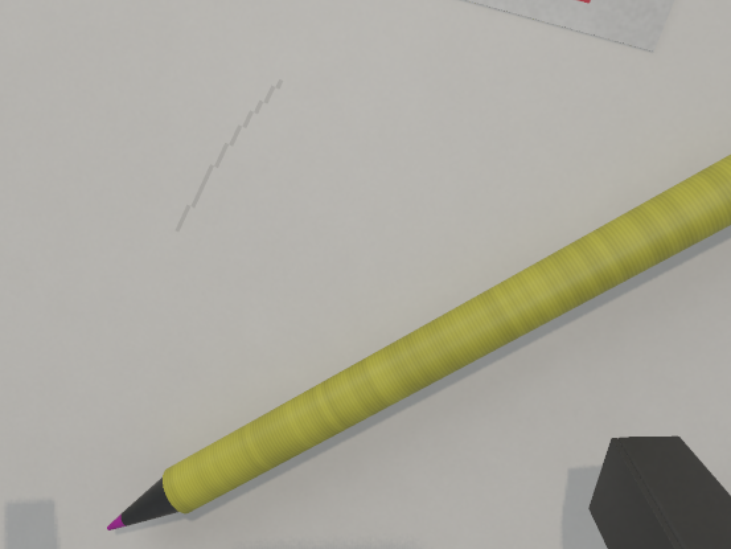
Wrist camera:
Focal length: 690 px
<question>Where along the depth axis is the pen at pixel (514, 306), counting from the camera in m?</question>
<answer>0.098 m</answer>
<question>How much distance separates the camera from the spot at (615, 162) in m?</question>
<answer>0.101 m</answer>
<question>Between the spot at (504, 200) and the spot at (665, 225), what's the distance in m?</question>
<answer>0.021 m</answer>
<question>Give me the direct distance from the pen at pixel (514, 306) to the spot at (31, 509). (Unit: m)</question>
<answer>0.092 m</answer>
